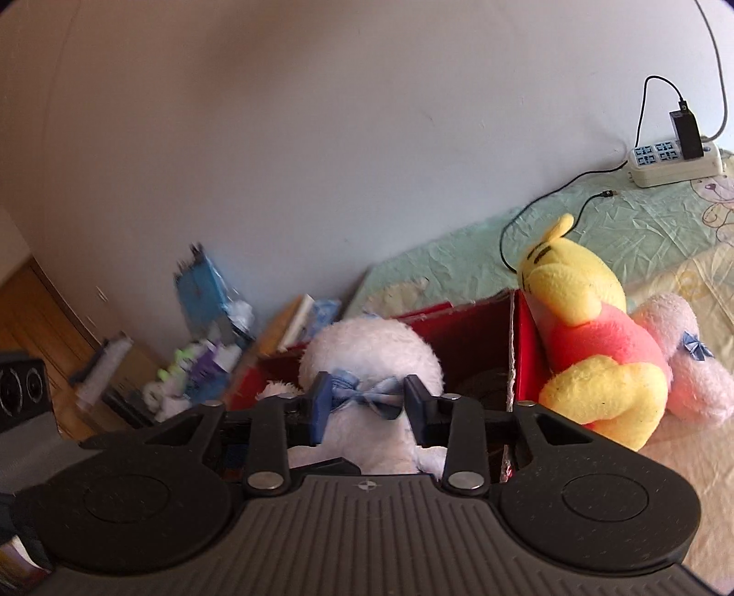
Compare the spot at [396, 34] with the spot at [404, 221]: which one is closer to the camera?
the spot at [396, 34]

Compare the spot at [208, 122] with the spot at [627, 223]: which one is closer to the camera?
the spot at [627, 223]

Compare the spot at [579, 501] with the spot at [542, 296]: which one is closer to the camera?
the spot at [579, 501]

